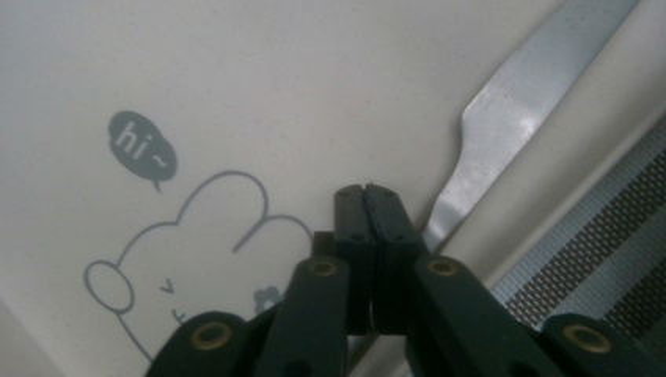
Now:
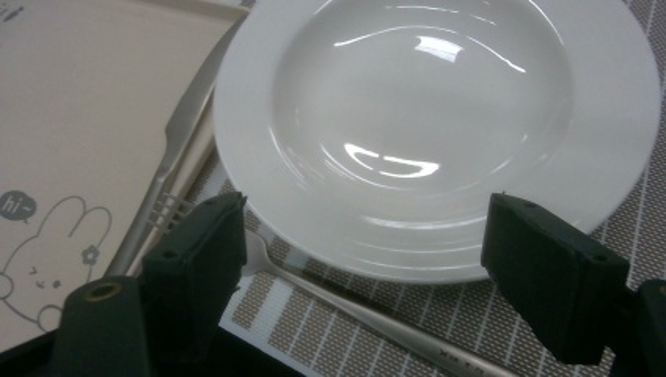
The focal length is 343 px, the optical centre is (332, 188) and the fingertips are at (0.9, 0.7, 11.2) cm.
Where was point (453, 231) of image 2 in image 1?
out of view
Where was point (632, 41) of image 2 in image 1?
out of view
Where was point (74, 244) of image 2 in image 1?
[242, 270]
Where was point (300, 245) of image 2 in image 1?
out of view
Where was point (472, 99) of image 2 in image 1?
out of view
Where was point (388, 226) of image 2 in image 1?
out of view
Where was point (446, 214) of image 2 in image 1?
out of view
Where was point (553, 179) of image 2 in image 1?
out of view
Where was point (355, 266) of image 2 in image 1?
out of view
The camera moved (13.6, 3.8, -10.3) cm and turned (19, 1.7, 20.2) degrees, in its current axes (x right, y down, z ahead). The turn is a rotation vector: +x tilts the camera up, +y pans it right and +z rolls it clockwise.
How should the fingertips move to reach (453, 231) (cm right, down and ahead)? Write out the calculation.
In image 1: out of view, so can't triangulate
Estimated depth ≈ 14.5 cm
Right of the camera = (x − centre x) × depth ÷ focal length = (453 − 332) × 14.5 ÷ 343 = 5.1 cm
Down from the camera = (y − centre y) × depth ÷ focal length = (231 − 188) × 14.5 ÷ 343 = 1.8 cm
Offset = (right, down, depth) − fingertips = (5.1, 1.8, 14.5) − (0.9, 0.7, 11.2) = (4.2, 1.1, 3.3) cm
Between the fingers? no
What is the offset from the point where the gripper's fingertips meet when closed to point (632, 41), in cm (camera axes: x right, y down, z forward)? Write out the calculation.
In image 1: out of view, so can't triangulate
Estimated depth ≈ 14.9 cm
Right of the camera = (x − centre x) × depth ÷ focal length = (632 − 332) × 14.9 ÷ 343 = 13.0 cm
Down from the camera = (y − centre y) × depth ÷ focal length = (41 − 188) × 14.9 ÷ 343 = -6.4 cm
Offset = (right, down, depth) − fingertips = (13.0, -6.4, 14.9) − (0.9, 0.7, 11.2) = (12.1, -7.1, 3.7) cm
Between the fingers? no
